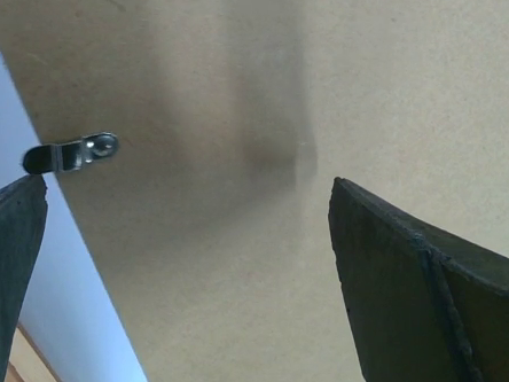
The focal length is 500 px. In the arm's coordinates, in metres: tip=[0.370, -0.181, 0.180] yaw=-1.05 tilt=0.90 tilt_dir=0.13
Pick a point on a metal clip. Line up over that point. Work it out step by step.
Metal clip: at (51, 158)
Where the gripper would land: (185, 187)
Offset right in the image: about -0.041 m
Offset up in the image: about 0.012 m
Image right, in the arm's axes = (cos(yaw), sin(yaw)) = (cos(-1.05), sin(-1.05)) = (0.498, -0.867)
Image up, in the arm's axes = (-sin(yaw), cos(yaw)) = (0.867, 0.498)
Move = offset right * image right + offset up * image up = -0.041 * (0.498, -0.867) + 0.012 * (0.867, 0.498) = (-0.010, 0.042) m
New position = tip + move = (0.370, -0.181) + (-0.010, 0.042) = (0.360, -0.139) m
Distance to move = sqrt((-0.010)^2 + 0.042^2) = 0.043 m
Lined up to begin with (within 0.02 m)? 0.043 >= 0.02, so no
